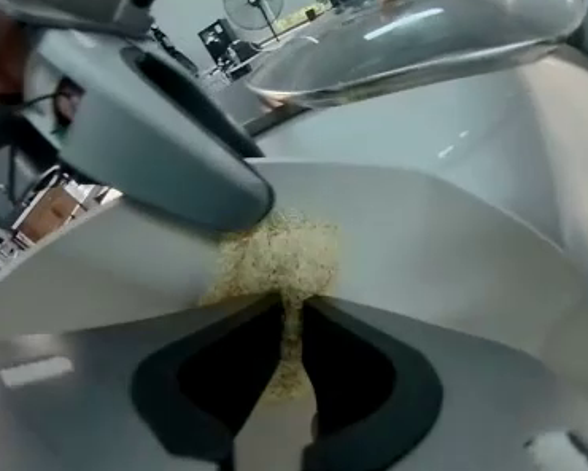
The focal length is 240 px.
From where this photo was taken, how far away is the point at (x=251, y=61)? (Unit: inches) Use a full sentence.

The photo places the point at (x=251, y=61) at a depth of 90.3 inches.

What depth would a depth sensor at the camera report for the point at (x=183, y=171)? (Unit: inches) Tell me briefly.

The point at (x=183, y=171) sits 3.2 inches from the camera.

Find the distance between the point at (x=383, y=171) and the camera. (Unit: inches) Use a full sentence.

From the lens, the point at (x=383, y=171) is about 4.7 inches away.

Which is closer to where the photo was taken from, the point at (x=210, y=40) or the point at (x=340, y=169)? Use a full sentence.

Looking at the point at (x=210, y=40) and the point at (x=340, y=169), the camera sits closer to the point at (x=340, y=169).

